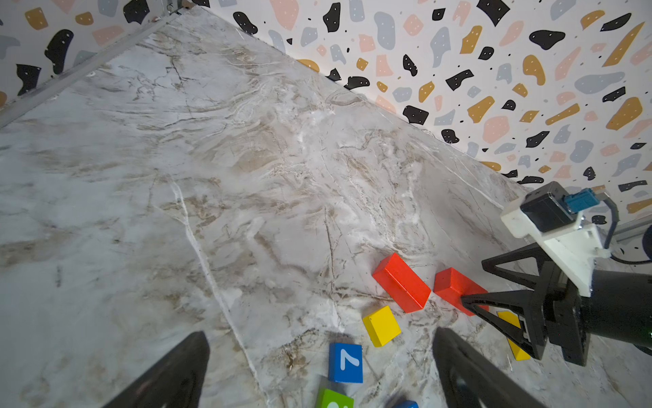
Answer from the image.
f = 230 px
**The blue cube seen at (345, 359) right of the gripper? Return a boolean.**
true

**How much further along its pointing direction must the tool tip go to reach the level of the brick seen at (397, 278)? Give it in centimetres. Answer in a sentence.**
In the gripper's forward direction, the gap from the tips to the brick seen at (397, 278) measures 14.6 centimetres.

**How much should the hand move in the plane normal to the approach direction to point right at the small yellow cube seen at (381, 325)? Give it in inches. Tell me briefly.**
Shift 2.6 inches right and 4.9 inches down.

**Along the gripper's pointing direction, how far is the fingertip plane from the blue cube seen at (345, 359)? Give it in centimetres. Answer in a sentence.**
Only counting the approach direction, the blue cube seen at (345, 359) is forward of the fingertip plane by 7.8 centimetres.

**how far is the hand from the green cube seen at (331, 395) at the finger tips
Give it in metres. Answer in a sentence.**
Right now, the green cube seen at (331, 395) is 0.146 metres from the gripper tips.

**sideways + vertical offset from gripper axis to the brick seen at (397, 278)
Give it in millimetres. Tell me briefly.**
Go 90 millimetres right and 94 millimetres down.

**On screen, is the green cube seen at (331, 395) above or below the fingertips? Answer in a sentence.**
The green cube seen at (331, 395) appears below the fingertips in the frame.

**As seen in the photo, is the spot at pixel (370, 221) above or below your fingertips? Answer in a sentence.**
In the photo, the spot at pixel (370, 221) is above the fingertips.

